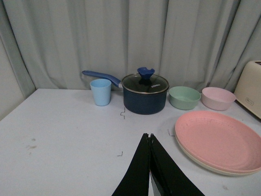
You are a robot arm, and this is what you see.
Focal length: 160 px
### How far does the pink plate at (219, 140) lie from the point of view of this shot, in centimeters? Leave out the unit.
45.8

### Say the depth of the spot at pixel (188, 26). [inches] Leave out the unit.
21.3

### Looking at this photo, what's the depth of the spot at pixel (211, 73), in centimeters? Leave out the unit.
65.7

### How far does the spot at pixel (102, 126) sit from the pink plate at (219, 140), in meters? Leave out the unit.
0.347

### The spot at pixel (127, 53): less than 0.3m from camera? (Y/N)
N

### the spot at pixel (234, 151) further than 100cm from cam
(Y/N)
N

